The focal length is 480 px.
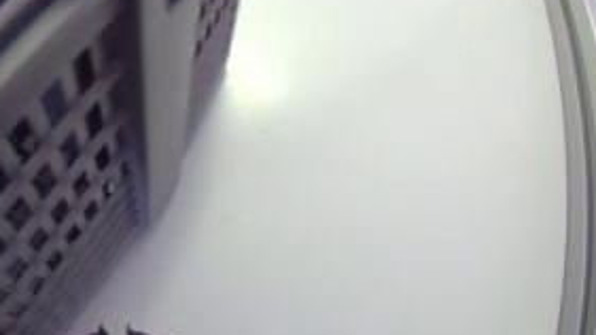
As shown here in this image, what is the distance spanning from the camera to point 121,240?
0.141 meters

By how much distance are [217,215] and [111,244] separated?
0.137 ft

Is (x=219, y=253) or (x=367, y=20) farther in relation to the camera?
(x=367, y=20)

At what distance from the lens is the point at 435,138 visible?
0.205 m

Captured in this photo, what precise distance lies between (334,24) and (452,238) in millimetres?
107

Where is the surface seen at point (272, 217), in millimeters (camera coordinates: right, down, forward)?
(-9, 17, 170)

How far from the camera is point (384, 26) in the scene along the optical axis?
227 mm

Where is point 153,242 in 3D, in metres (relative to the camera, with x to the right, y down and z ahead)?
(-0.048, 0.025, 0.154)

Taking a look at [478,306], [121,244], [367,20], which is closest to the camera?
[121,244]

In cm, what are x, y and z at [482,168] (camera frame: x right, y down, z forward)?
(8.4, -0.1, 20.7)

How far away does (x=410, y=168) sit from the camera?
0.195 metres

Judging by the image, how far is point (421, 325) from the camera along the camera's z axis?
16.8 centimetres

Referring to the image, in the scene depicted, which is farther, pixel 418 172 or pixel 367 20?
pixel 367 20

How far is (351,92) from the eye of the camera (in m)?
0.203

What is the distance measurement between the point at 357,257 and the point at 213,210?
0.055 m

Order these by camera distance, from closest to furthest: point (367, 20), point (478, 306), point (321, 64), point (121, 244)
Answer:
point (121, 244), point (478, 306), point (321, 64), point (367, 20)

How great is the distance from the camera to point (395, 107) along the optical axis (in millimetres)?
207

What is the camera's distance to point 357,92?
0.670ft

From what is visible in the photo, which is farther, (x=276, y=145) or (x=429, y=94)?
(x=429, y=94)

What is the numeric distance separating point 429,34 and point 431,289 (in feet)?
0.412

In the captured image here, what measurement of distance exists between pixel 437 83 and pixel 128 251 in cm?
15.7

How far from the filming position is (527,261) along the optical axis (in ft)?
0.636
